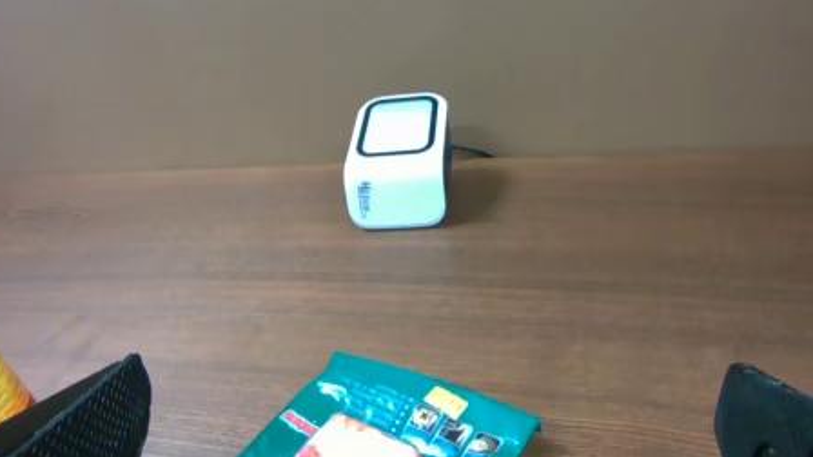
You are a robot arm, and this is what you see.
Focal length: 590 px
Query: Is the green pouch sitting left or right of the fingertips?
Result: right
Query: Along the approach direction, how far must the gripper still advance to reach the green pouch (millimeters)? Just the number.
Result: 141
